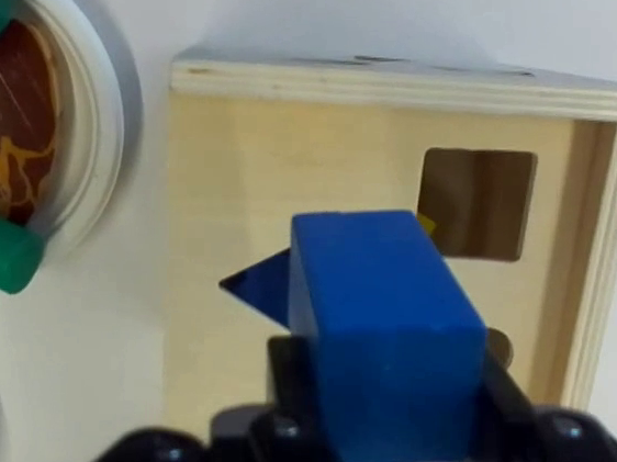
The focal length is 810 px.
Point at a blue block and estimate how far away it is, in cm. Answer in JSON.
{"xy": [392, 344], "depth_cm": 14.3}
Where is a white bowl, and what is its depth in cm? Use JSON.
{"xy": [103, 125], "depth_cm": 35.6}
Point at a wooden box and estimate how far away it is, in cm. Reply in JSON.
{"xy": [222, 168], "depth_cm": 24.1}
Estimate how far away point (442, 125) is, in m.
0.234
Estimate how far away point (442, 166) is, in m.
0.246
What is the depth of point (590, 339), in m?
0.250
